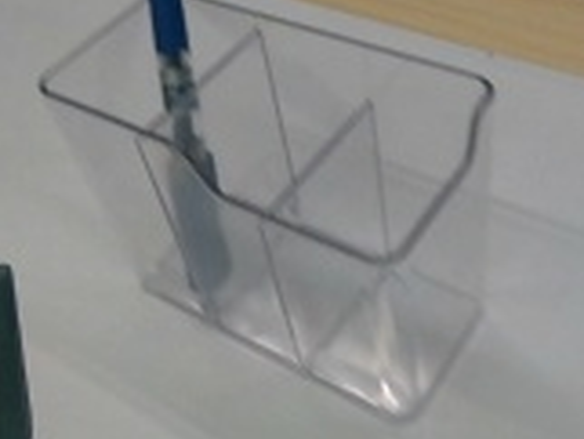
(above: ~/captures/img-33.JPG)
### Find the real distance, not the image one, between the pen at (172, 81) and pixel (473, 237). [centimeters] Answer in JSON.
{"value_cm": 11}

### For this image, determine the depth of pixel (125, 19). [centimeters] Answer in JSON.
{"value_cm": 27}

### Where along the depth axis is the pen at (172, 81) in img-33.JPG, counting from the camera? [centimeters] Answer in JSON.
{"value_cm": 27}

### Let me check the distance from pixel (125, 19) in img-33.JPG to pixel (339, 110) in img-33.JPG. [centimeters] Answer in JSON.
{"value_cm": 8}

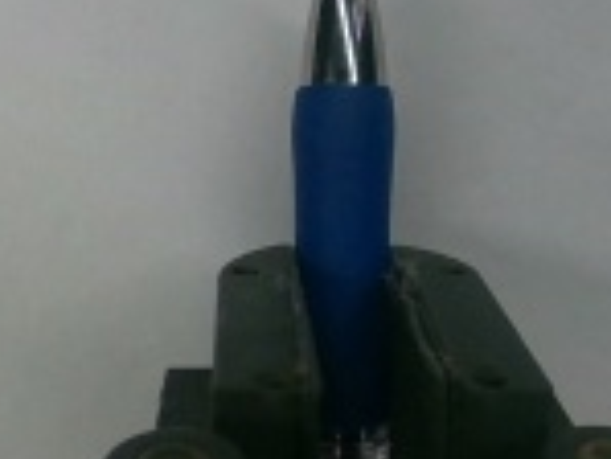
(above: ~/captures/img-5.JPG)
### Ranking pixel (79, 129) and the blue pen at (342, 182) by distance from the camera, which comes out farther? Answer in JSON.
{"value": "pixel (79, 129)"}

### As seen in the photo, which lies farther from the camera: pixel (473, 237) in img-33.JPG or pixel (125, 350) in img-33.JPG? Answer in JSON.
{"value": "pixel (125, 350) in img-33.JPG"}

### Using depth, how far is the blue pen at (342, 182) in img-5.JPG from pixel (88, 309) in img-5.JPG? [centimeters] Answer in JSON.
{"value_cm": 5}

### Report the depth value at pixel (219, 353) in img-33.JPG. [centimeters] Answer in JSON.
{"value_cm": 29}

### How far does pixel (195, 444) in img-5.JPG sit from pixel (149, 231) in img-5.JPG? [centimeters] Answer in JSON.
{"value_cm": 6}

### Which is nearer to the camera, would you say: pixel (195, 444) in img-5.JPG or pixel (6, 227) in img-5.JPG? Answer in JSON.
{"value": "pixel (195, 444) in img-5.JPG"}

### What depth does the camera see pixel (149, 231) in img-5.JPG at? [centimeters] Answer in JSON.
{"value_cm": 13}

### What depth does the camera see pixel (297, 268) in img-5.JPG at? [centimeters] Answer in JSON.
{"value_cm": 10}

